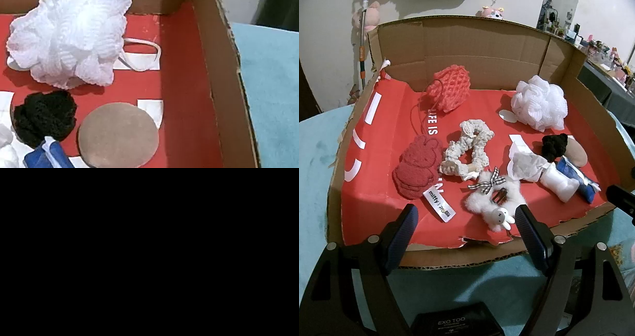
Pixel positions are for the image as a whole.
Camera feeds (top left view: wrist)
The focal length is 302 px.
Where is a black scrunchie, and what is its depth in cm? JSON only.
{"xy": [45, 116], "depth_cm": 18.5}
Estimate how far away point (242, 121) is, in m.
0.129
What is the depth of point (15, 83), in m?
0.241
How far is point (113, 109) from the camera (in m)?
0.210
